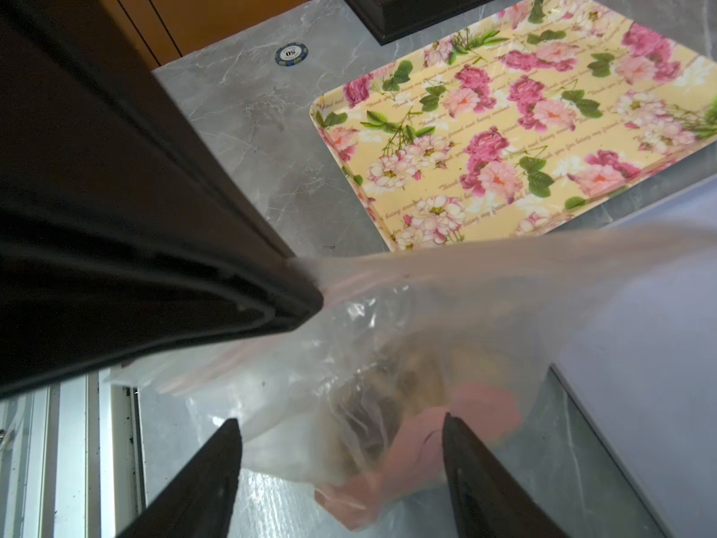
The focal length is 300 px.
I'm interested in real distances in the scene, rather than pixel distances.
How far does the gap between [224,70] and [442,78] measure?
0.851 feet

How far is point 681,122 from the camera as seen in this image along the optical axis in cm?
24.3

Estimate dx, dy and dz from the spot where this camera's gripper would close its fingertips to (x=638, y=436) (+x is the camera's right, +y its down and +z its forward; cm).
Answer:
(14.8, 3.1, 6.8)

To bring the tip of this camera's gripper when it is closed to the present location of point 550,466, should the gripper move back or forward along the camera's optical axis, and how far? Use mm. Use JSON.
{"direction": "forward", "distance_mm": 69}

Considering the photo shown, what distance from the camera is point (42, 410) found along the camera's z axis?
204 mm

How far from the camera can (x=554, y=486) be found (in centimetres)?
16.2

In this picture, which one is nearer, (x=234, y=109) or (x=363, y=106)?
(x=363, y=106)

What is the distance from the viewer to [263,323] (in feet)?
0.231

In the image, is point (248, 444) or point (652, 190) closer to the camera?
point (248, 444)

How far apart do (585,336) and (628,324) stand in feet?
0.083

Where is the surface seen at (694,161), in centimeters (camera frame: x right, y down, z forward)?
(24.3, -7.3, 23.0)

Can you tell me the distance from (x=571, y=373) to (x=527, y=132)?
178mm

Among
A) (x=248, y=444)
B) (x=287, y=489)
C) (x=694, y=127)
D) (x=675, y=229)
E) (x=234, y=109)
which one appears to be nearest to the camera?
(x=248, y=444)

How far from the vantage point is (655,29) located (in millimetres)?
296

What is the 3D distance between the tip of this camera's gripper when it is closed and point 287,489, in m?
0.107

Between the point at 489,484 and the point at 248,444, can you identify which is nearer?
the point at 489,484

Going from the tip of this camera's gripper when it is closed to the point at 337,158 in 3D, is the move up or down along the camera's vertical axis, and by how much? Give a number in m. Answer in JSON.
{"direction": "up", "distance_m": 0.135}

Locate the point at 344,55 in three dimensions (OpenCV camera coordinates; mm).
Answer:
(-17, -227, 338)

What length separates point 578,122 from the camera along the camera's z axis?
0.828 feet

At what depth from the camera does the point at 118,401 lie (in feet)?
0.664

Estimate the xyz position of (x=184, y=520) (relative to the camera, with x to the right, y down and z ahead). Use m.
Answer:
(-0.037, 0.049, 0.062)

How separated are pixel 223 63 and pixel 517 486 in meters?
0.456

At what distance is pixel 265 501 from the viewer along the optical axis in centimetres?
17.0

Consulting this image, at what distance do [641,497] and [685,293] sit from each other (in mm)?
113

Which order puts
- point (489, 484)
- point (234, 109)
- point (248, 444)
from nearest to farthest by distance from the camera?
point (489, 484), point (248, 444), point (234, 109)

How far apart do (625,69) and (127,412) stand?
1.551 feet

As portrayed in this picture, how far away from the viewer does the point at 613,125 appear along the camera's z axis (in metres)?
0.248
